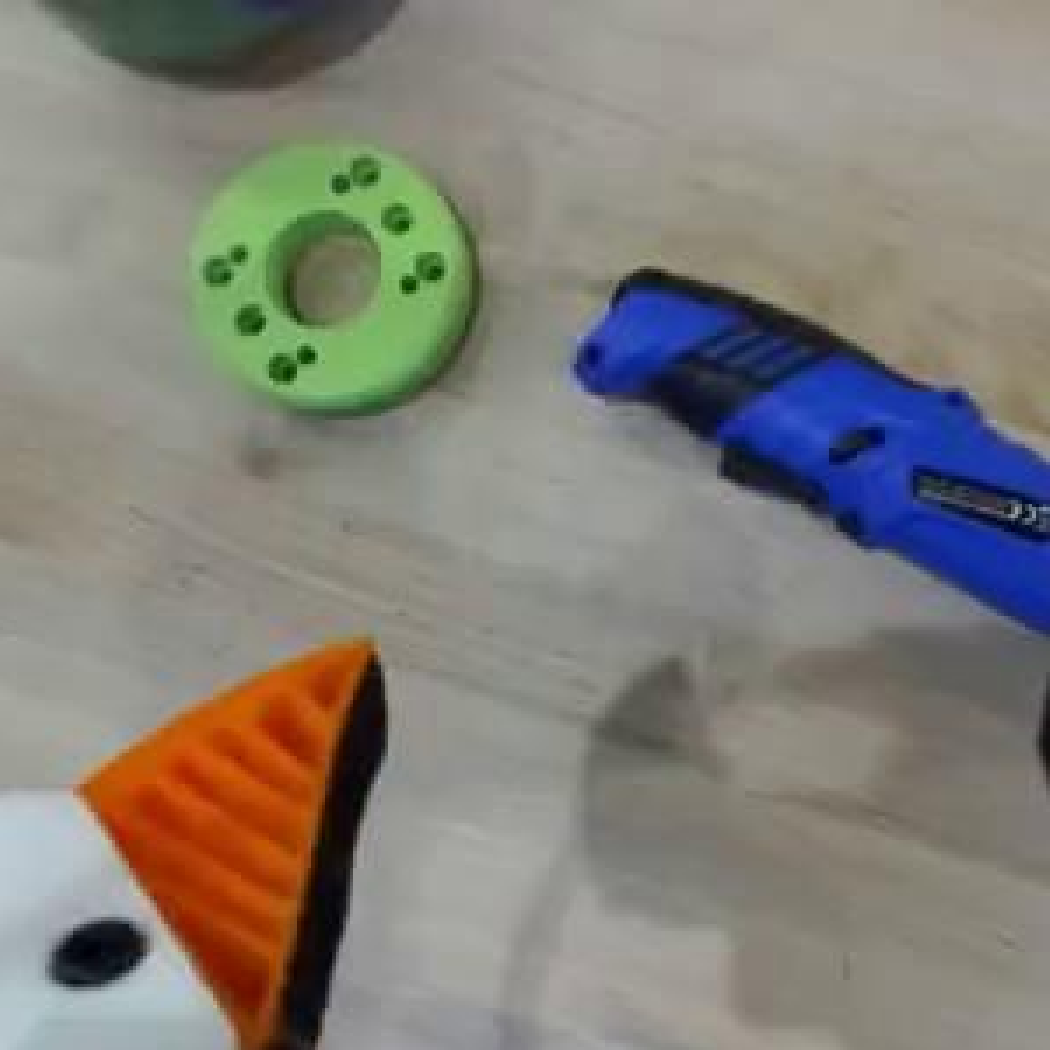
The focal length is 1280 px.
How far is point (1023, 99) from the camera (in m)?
0.421
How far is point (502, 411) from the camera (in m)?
0.424
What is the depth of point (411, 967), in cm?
41.4
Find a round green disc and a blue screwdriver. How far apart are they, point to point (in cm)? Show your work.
Round green disc: pixel (323, 190), depth: about 41.0 cm
Blue screwdriver: pixel (876, 449), depth: about 37.5 cm
Difference in the image plane: about 19.3 cm
Depth difference = 41.0 - 37.5 = 3.5 cm
Distance = sqrt(difference in the image plane^2 + depth difference^2) = sqrt(19.3^2 + 3.5^2) = 19.6 cm
